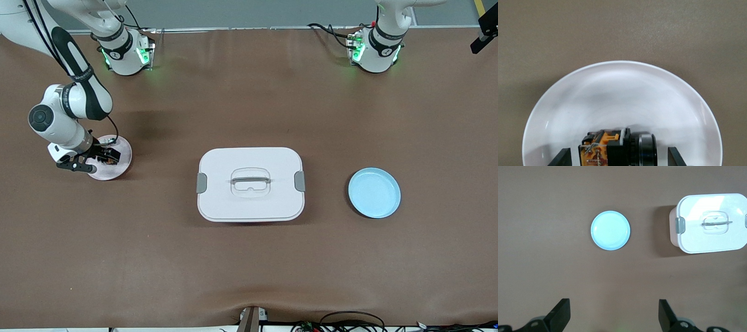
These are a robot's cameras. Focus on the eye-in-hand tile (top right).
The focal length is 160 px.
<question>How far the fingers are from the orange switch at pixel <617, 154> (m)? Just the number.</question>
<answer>0.026</answer>
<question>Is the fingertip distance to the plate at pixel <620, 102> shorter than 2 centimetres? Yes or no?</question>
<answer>No.</answer>
